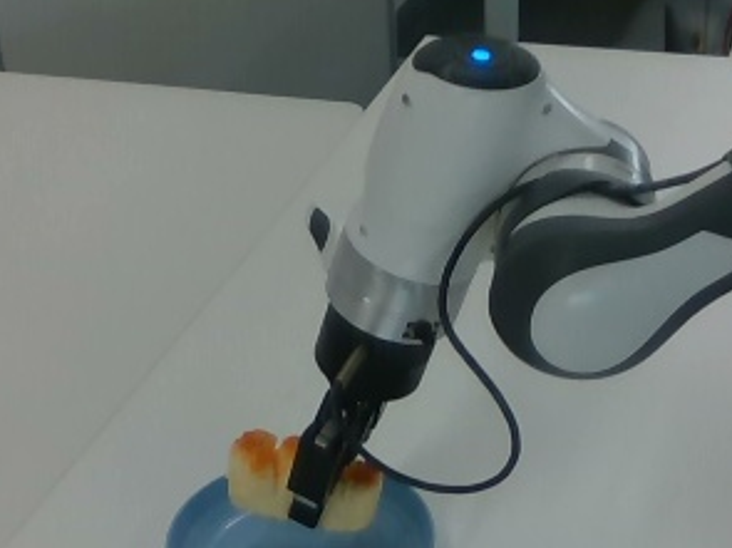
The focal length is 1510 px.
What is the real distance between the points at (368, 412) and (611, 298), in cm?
24.2
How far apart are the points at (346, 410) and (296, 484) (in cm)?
6.4
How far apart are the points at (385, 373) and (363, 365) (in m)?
0.015
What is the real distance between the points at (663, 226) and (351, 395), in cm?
25.4
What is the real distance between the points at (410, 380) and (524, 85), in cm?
21.6
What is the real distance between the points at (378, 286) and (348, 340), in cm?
5.3
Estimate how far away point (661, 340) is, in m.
0.827
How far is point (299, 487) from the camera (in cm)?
100.3
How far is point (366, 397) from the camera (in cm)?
96.9
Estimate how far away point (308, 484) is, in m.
1.004
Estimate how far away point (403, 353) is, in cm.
94.7
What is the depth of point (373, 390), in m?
0.965
